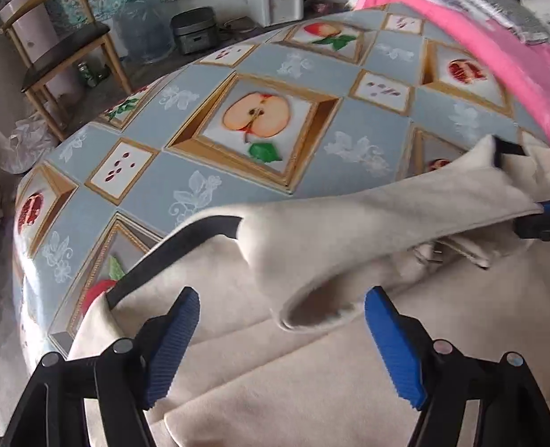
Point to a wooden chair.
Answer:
[61, 53]

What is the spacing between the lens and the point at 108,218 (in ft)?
0.69

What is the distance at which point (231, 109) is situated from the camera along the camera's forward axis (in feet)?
0.85

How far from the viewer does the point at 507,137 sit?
211mm

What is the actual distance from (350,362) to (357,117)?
0.21 m

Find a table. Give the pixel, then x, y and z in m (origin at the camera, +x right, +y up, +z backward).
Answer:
(234, 173), at (-0.033, 0.041, -0.222)

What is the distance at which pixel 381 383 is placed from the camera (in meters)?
0.13

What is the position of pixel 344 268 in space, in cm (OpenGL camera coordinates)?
(3.5, -2.3, -13.5)

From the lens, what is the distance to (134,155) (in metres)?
0.24

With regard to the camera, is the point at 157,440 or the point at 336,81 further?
the point at 336,81

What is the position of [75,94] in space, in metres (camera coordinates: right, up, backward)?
(-1.100, 0.706, -1.078)

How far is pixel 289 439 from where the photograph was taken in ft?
0.40

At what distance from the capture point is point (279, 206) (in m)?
0.16

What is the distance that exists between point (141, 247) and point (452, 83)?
1.265 ft

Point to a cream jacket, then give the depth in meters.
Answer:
(323, 391), 0.132 meters

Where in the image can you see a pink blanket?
(523, 71)

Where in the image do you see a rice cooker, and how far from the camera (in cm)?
(194, 30), 104.5 cm

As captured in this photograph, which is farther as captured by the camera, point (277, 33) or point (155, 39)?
point (155, 39)

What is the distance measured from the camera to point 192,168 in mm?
228

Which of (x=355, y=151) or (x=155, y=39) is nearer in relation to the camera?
(x=355, y=151)

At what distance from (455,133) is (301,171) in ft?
0.57

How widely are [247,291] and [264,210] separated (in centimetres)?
5.3
